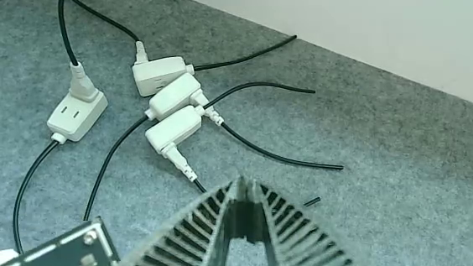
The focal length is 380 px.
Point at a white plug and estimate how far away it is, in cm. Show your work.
Pixel: (82, 105)
Opposite edges: (65, 141), (90, 80)
Size in pixels = sqrt((90 - 65)**2 + (141 - 80)**2) = 66 px
True size ~ 5.9 cm
Depth = focal length * true size / size in pixels = 380 * 5.9 / 66 = 34.0 cm
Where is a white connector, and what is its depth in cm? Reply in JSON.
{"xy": [168, 133], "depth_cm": 33.2}
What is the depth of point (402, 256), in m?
0.340
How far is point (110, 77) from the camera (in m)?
0.383
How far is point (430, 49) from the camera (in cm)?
39.1
